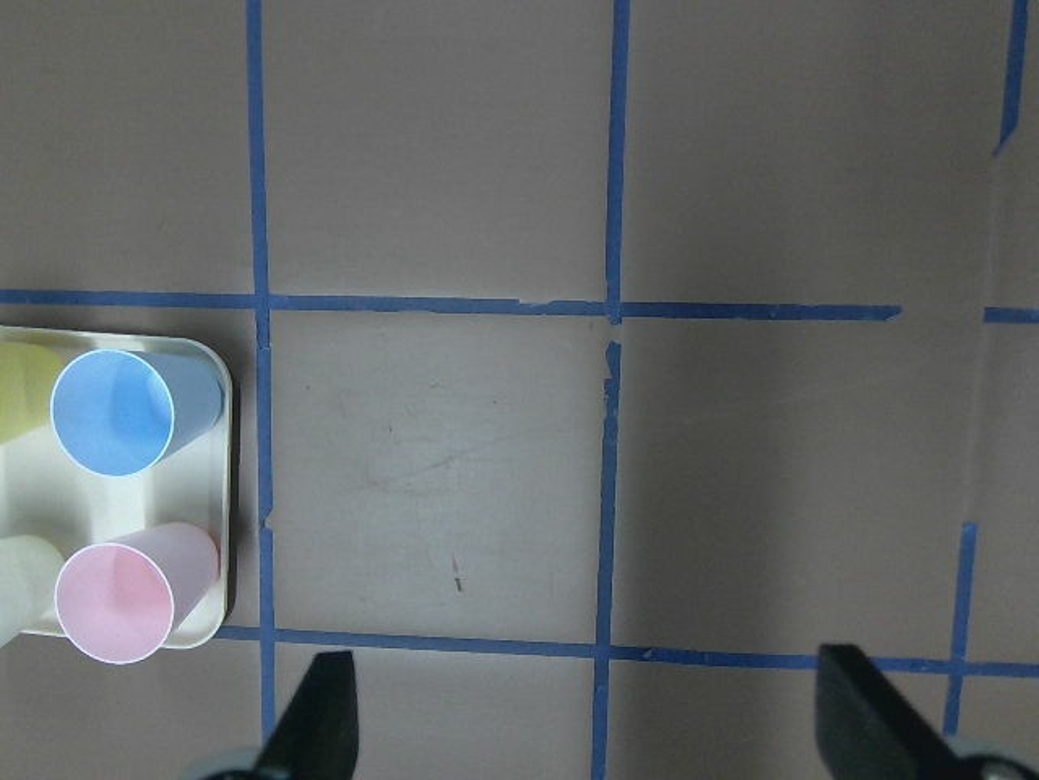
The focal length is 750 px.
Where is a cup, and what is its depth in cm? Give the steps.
Position in the image: (127, 589)
Edge pixels: (124, 537), (157, 649)
Size in pixels = sqrt((157 - 124)**2 + (649 - 537)**2) = 117 px
Physical size ~ 7.3 cm
Depth = focal length * physical size / size in pixels = 750 * 7.3 / 117 = 46.8 cm
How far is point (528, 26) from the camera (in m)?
0.48
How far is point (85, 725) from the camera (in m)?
0.57
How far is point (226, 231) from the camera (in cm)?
51.3
